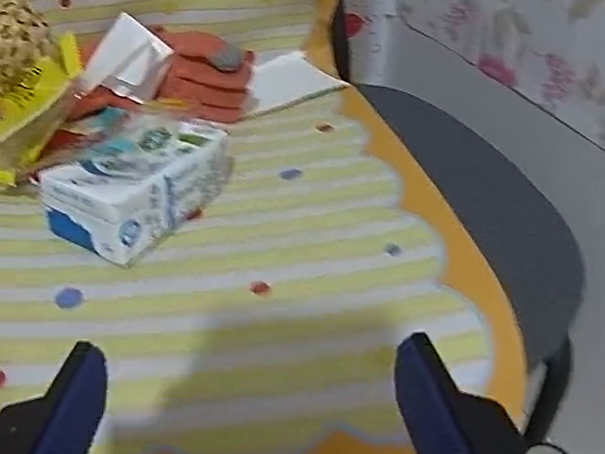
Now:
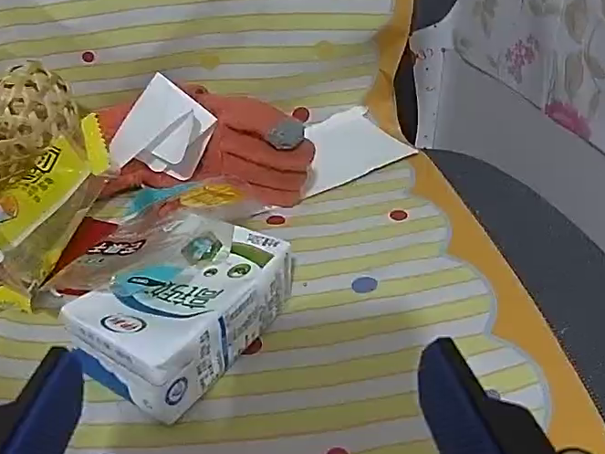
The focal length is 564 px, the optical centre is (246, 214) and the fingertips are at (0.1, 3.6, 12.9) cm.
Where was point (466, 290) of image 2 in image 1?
[378, 177]
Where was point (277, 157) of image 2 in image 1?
[221, 78]
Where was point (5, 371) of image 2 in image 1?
out of view
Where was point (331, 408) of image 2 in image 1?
[258, 254]
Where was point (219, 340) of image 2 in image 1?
[165, 197]
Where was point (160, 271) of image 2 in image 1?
[120, 150]
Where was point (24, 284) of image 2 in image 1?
[8, 167]
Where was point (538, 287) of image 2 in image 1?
[442, 177]
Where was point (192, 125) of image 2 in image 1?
[151, 54]
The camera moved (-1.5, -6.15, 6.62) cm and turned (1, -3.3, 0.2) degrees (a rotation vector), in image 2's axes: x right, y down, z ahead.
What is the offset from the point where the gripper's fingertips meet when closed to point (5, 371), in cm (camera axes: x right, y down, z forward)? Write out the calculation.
Same point in image 1: out of view, so can't triangulate
Depth ≈ 26.1 cm
Right of the camera ≈ -12.4 cm
Down from the camera ≈ 8.0 cm
Offset = (right, down, depth) - fingertips = (-12.4, 8.0, 26.1) - (0.1, 3.6, 12.9) = (-12.5, 4.4, 13.2) cm
Would the fingertips close on that exact spot? no
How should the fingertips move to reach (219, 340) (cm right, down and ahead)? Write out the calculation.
Same point in image 1: (165, 197)
Lens distortion: small
Corrected for the turn = (165, 197) rotated by (-1, 3.3, -0.2) degrees = (198, 207)
Disparity in y = 207 - 340 = -133 px
Pixels from centre = 207 - 214 = -7 px
Depth = (focal length · move down - pixels from centre · move ahead) / disparity = (564 · (-6.15) - (-7) · 6.62) / (-133) = (-3468.6 - (-46.34)) / (-133) = -3422.26 / (-133) = 25.7 cm
Right of the camera = (x - centre x) · depth / focal length = (219 - 246) · 25.7 / 564 = -1.2 cm
Down from the camera = (y - centre y) · depth / focal length = (340 - 214) · 25.7 / 564 = 5.7 cm
Offset = (right, down, depth) - fingertips = (-1.2, 5.7, 25.7) - (0.1, 3.6, 12.9) = (-1.3, 2.1, 12.8) cm
Would the fingertips close on that exact spot? no
